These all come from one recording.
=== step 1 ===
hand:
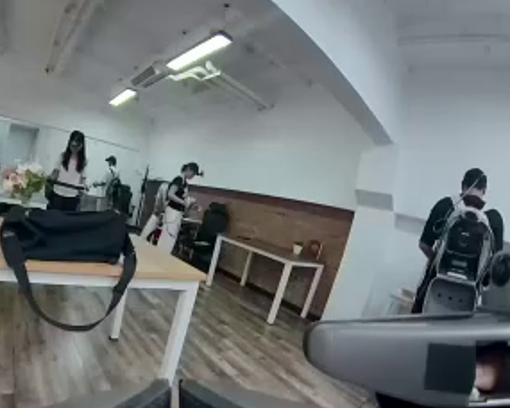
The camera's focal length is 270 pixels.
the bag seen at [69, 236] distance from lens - 2.3 ft
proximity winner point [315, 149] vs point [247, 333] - Point [247, 333]
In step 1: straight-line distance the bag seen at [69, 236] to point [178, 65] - 11.2 ft
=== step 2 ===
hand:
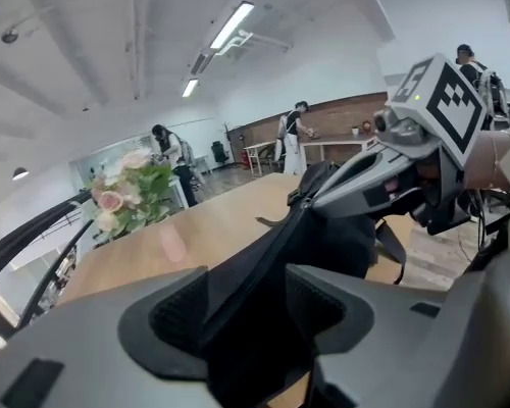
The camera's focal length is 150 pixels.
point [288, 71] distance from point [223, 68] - 6.1 ft
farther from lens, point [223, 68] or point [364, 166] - Point [223, 68]
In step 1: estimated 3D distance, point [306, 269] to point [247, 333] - 4.4 ft
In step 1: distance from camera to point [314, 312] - 10.8 ft
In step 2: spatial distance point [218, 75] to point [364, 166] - 16.8 ft
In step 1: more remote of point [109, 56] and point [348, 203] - Point [109, 56]
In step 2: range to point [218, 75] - 11.6 ft
